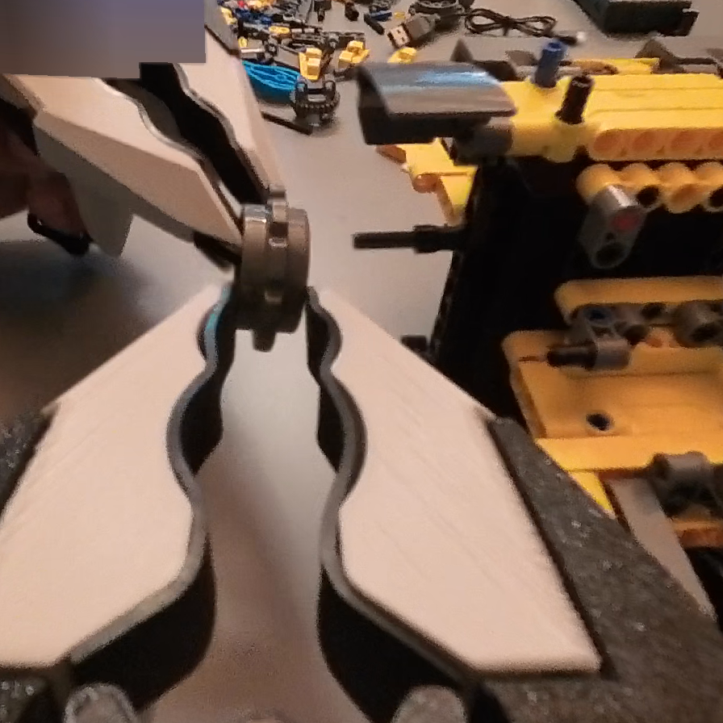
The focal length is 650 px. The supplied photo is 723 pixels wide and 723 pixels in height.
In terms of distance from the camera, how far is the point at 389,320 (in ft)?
0.90

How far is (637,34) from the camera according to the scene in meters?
0.50

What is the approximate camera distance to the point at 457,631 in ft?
0.23

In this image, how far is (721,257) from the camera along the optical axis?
16.0 centimetres

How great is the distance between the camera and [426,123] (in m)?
0.13

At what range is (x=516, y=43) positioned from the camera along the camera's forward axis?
463 mm

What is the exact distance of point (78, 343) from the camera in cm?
24.9

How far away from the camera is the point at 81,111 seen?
0.521 ft

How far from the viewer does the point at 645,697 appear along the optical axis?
0.07 metres
